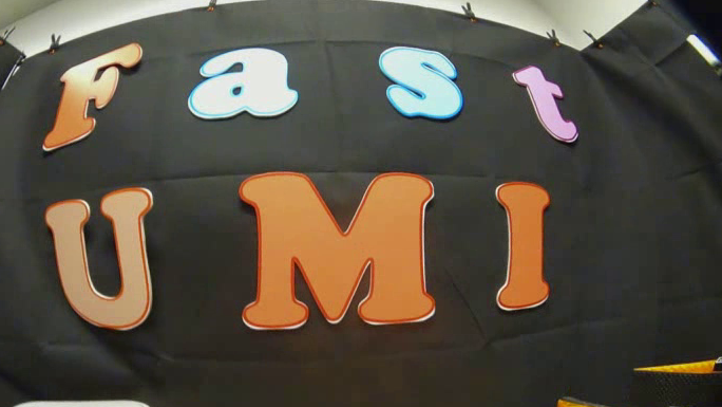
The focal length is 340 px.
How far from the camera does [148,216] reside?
0.595 metres

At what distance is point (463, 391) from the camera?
1.945ft

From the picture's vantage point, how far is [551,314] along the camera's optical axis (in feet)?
2.177

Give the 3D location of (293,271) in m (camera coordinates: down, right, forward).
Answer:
(0.144, -0.125, 0.615)

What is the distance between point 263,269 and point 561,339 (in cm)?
72.4

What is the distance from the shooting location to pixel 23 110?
61.3 cm

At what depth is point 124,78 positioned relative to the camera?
702mm

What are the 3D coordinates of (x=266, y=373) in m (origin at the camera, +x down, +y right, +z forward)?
(0.373, -0.173, 0.558)

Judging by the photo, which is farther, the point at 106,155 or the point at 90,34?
the point at 90,34

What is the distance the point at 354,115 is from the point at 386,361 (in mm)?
582

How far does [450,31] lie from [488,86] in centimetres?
23.1

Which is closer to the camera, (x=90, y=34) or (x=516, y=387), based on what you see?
(x=516, y=387)

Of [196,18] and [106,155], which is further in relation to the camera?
[196,18]

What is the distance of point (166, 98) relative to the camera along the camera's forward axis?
2.286 ft

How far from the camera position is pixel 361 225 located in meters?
0.648

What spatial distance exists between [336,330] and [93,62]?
1.093m

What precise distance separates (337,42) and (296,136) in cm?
33.6

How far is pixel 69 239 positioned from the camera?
550 millimetres

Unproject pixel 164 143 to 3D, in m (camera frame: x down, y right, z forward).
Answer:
(-0.173, -0.426, 0.657)

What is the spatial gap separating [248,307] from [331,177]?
33.1 cm

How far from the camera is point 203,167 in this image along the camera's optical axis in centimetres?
64.4
